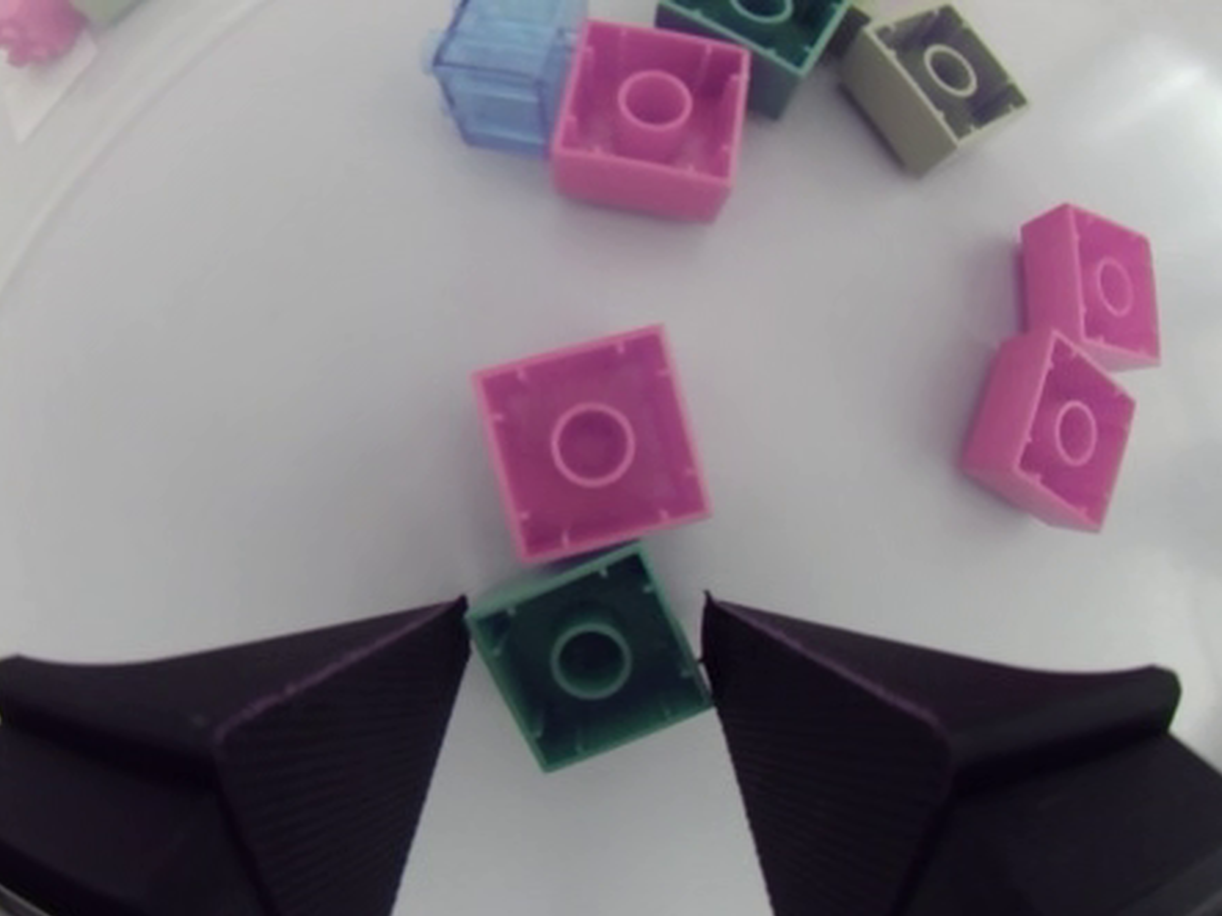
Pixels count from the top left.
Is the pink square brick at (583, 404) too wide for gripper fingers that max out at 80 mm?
no

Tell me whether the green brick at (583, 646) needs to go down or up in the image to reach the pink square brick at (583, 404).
up

